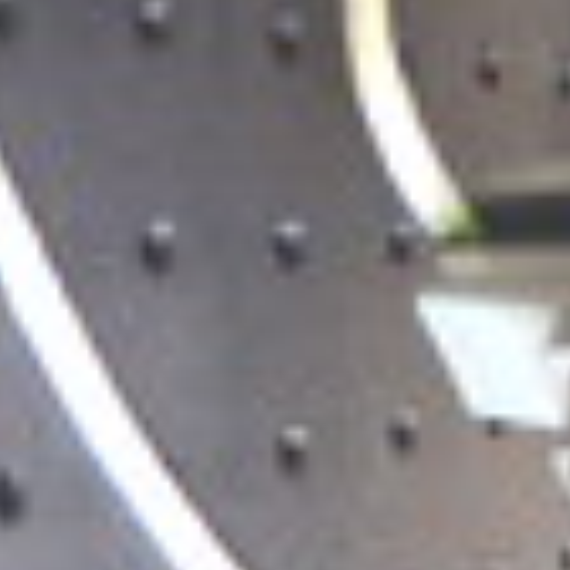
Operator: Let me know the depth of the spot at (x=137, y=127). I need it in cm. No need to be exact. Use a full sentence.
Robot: In camera coordinates, the spot at (x=137, y=127) has a depth of 15 cm.
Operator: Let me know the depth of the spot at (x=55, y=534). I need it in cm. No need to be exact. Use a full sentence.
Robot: In camera coordinates, the spot at (x=55, y=534) has a depth of 14 cm.
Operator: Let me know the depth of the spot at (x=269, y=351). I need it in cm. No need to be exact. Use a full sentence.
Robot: In camera coordinates, the spot at (x=269, y=351) has a depth of 17 cm.
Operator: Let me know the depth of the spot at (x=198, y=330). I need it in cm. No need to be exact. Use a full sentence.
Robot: In camera coordinates, the spot at (x=198, y=330) has a depth of 16 cm.
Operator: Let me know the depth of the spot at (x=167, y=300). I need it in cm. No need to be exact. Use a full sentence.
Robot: In camera coordinates, the spot at (x=167, y=300) has a depth of 15 cm.
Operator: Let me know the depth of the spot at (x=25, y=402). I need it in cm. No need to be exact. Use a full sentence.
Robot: In camera coordinates, the spot at (x=25, y=402) has a depth of 14 cm.
